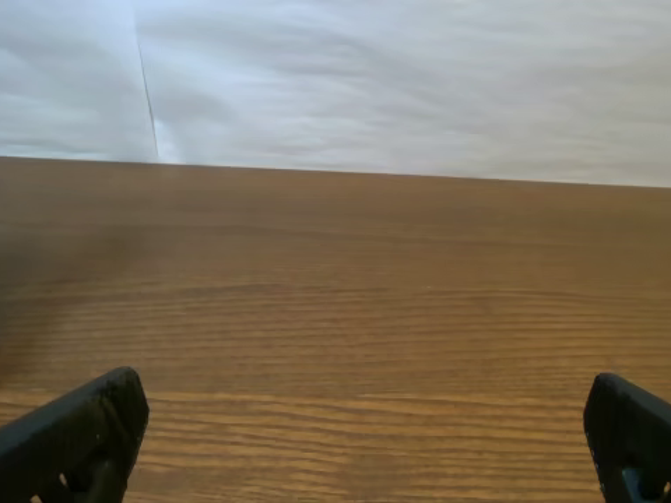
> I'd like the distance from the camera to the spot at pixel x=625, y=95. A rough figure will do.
From the lens, the spot at pixel x=625, y=95 is about 0.57 m away.
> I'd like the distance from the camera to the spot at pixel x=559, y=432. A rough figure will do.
From the lens, the spot at pixel x=559, y=432 is about 0.29 m away.
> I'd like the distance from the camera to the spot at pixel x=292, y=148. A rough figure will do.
From the lens, the spot at pixel x=292, y=148 is about 0.62 m away.
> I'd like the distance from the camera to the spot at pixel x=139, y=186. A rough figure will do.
From the lens, the spot at pixel x=139, y=186 is about 0.57 m away.
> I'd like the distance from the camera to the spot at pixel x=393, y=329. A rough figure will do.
From the lens, the spot at pixel x=393, y=329 is about 0.37 m away.
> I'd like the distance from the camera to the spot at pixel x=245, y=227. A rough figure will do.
From the lens, the spot at pixel x=245, y=227 is about 0.50 m away.
